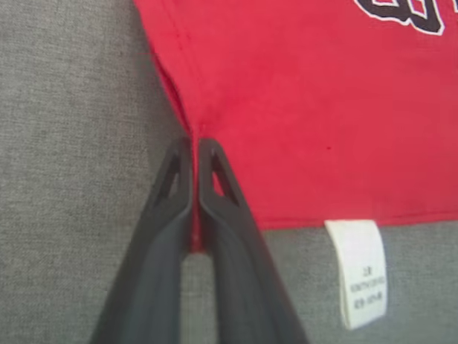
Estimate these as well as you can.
Work out how long the white care label is. Give it in centimeters. Digits only.
4.8

need distance the garment seen at (385, 68) to the white care label seen at (355, 235)
Give it in centimeters. Digits only.
10.3

Please tell me the depth of the garment seen at (385, 68) as seen from the camera. Give it in centimeters. Digits only.
21.7

Can you tell how far the white care label is from the camera in centimeters? Digits only.
17.7

